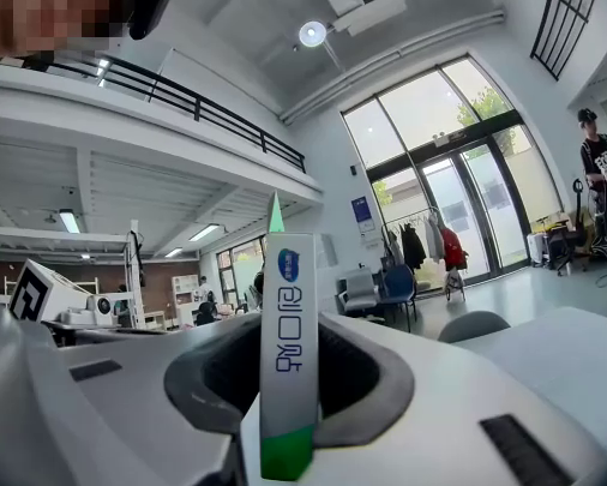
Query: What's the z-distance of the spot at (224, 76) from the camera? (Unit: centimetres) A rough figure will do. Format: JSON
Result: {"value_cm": 257}
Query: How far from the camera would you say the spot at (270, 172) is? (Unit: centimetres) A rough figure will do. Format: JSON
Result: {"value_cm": 256}
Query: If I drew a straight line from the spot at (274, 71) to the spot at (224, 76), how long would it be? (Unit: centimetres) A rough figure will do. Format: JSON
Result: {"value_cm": 134}
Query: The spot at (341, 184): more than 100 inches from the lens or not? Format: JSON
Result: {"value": true}
